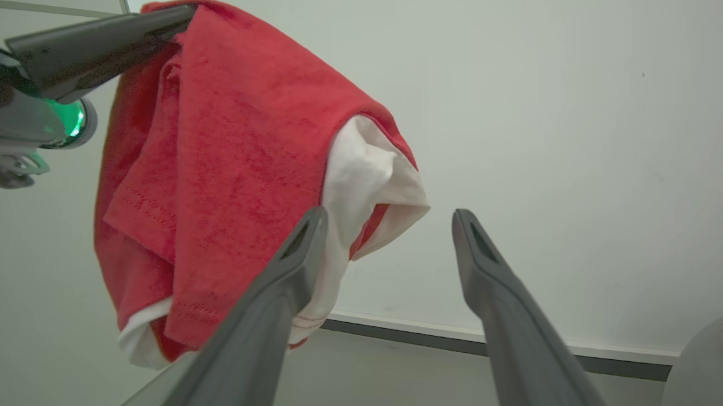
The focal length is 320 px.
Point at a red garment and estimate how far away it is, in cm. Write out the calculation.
Pixel: (231, 111)
Edge pixels: (95, 242), (314, 55)
Size in pixels = √((314 − 95)² + (242 − 55)²) = 288 px
Real size ≈ 15.0 cm
Distance = focal length × real size / size in pixels = 320 × 15.0 / 288 = 16.7 cm
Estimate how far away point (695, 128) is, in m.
0.470
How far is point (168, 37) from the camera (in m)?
0.164
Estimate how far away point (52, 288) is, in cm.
56.7
